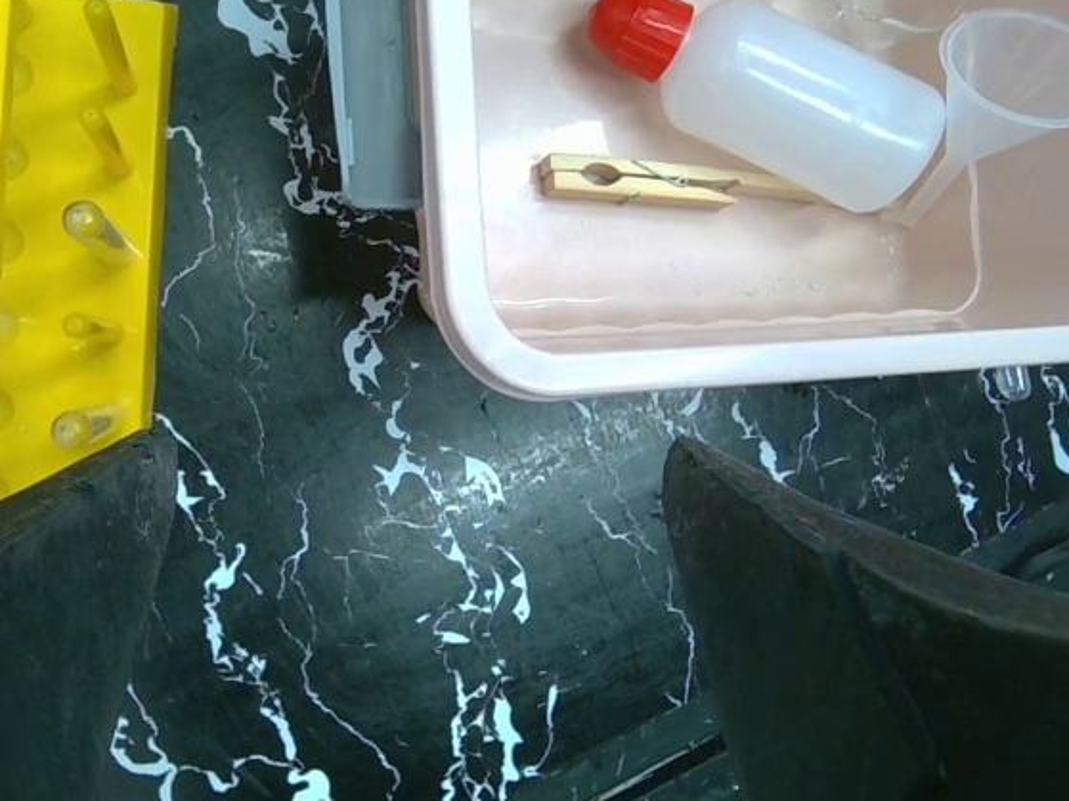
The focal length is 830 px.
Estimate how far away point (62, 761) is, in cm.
10.3
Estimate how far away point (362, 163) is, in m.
0.22
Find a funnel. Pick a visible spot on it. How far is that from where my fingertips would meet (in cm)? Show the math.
Where the fingertips would meet: at (415, 448), depth ≈ 14.9 cm
Funnel: at (1031, 75), depth ≈ 34.6 cm
Forward = object depth − fingertip depth = 34.6 − 14.9 = 19.7 cm
Right of the fingertips ≈ 25.8 cm
Down from the fingertips ≈ -13.4 cm
Total distance = √(forward² + right² + down²) = √(19.7² + 25.8² + (-13.4)²) = 35.1 cm
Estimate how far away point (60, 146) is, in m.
0.31
